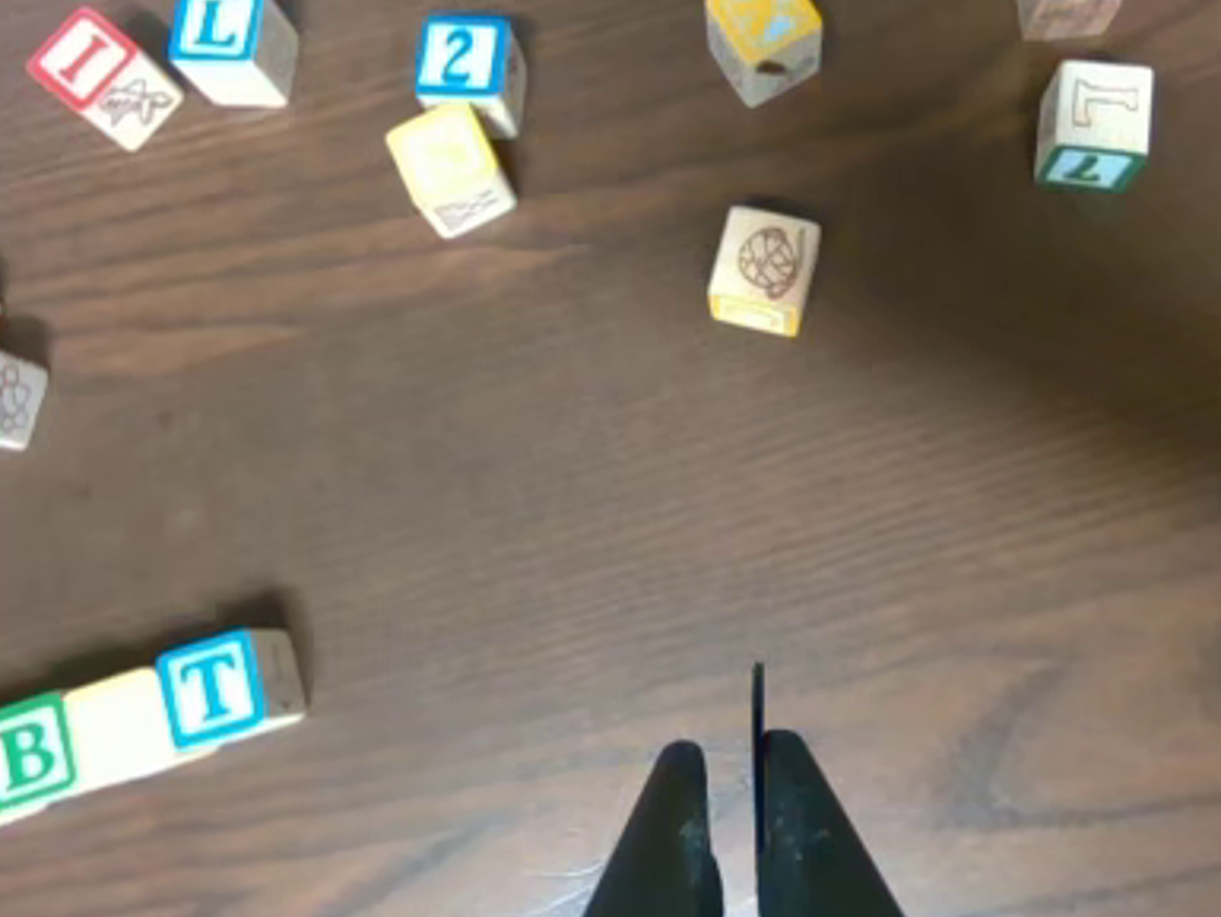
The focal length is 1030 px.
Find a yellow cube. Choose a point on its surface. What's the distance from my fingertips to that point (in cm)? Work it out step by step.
Where the fingertips would meet: at (708, 835), depth ≈ 9.5 cm
Yellow cube: at (442, 147), depth ≈ 34.0 cm
Forward = object depth - fingertip depth = 34.0 - 9.5 = 24.5 cm
Right of the fingertips ≈ -8.8 cm
Down from the fingertips ≈ -13.7 cm
Straight-line distance = √(forward² + right² + down²) = √(24.5² + (-8.8)² + (-13.7)²) = 29.4 cm
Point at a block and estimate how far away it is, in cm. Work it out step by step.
Location: (765, 30)
Edge pixels: (718, 59), (812, 5)
Apparent span = √((812 - 718)² + (59 - 5)²) = 108 px
True span ≈ 3.6 cm
Depth = focal length · true span / apparent span = 1030 · 3.6 / 108 = 34.3 cm
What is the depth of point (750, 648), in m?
0.338
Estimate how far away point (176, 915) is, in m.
0.332
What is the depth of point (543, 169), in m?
0.371
